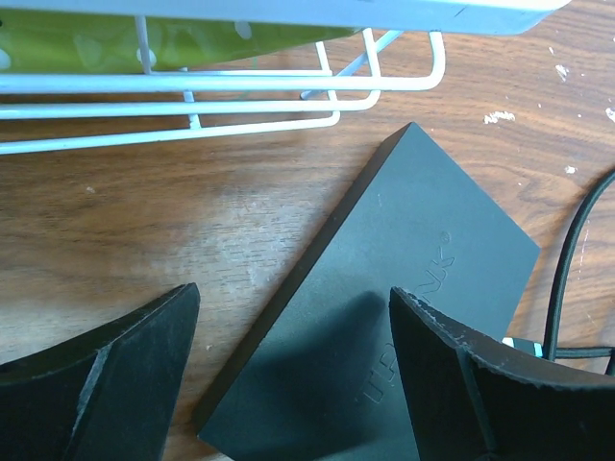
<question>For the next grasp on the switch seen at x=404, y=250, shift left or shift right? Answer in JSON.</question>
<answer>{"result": "right"}</answer>
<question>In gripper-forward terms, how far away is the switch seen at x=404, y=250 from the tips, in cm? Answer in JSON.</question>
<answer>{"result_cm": 2.3}</answer>
